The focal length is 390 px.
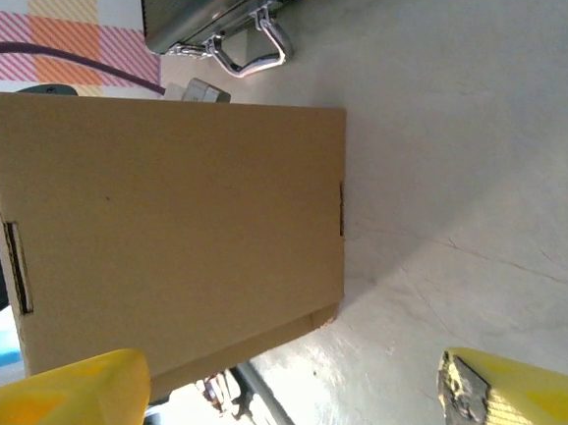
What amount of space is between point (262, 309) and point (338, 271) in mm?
70

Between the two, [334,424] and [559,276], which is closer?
[559,276]

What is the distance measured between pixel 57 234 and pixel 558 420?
0.176 m

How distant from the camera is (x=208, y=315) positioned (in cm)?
21.7

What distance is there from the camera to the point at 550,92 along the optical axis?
0.163 meters

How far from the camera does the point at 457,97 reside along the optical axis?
0.651 ft

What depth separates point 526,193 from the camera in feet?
0.575

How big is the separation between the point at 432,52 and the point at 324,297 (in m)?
0.171

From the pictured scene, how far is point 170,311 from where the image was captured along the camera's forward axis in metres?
0.201

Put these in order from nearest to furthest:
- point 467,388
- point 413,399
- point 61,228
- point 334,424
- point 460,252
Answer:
1. point 467,388
2. point 61,228
3. point 460,252
4. point 413,399
5. point 334,424

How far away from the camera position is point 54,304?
6.53 inches

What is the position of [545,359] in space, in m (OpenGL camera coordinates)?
(0.122, -0.069, -0.175)

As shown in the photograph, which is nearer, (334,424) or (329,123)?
(329,123)

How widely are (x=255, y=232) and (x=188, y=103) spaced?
0.082 meters

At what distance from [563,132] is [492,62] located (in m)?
0.047

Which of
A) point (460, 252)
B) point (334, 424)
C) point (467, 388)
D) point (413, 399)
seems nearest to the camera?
point (467, 388)

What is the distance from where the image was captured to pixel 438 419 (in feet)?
0.755

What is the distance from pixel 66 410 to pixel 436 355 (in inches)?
8.42

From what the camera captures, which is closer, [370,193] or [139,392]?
[139,392]

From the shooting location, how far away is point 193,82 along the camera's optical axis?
0.277 m

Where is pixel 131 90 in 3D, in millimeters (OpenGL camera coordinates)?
(-250, 199, -636)

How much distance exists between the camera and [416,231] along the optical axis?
22.9 cm

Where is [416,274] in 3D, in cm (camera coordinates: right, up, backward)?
(8.0, -3.8, -23.3)
